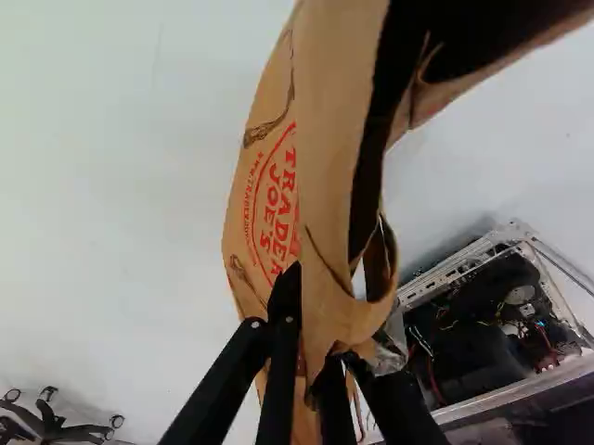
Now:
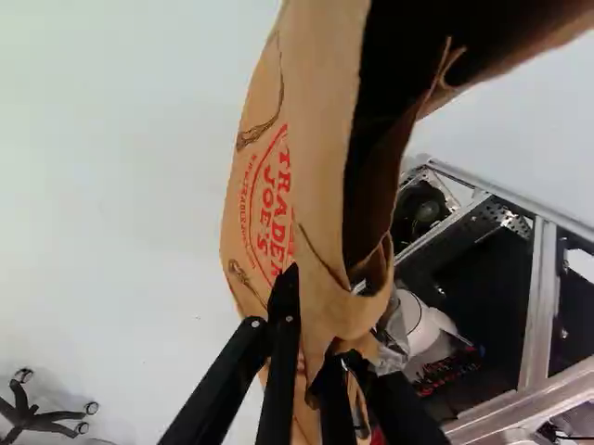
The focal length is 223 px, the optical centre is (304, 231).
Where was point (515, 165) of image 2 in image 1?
out of view
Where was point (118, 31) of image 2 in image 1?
[133, 60]
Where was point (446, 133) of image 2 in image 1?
[543, 187]
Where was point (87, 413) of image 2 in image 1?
[113, 426]
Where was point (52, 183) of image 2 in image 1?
[65, 231]
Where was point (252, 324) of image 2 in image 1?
on the gripper
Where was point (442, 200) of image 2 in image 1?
[537, 280]
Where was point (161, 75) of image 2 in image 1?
[191, 117]
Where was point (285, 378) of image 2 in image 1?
on the gripper
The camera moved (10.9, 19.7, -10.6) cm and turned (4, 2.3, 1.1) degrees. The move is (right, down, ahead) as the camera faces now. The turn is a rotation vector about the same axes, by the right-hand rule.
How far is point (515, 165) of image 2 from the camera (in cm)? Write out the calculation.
Match in image 1: out of view, so can't triangulate
Estimated depth ~ 63.9 cm
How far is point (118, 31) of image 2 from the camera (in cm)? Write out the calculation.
Match in image 1: (133, 60)
Lens distortion: too large to triangulate
Estimated depth ~ 49.0 cm
